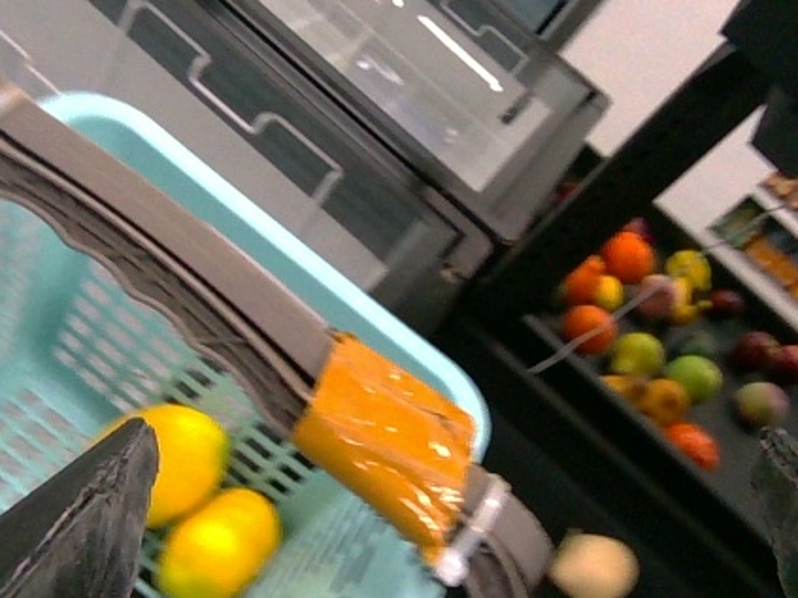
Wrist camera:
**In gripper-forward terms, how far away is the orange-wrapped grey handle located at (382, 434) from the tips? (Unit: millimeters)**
72

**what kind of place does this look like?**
it looks like a shop or a mock-up of one, with fruit on a dark display.

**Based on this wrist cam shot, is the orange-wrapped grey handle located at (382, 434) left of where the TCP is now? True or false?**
true

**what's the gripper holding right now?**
nothing, it looks open

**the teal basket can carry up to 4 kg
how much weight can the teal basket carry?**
up to 4 kg

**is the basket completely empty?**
no, there are a couple of yellow fruits in it.

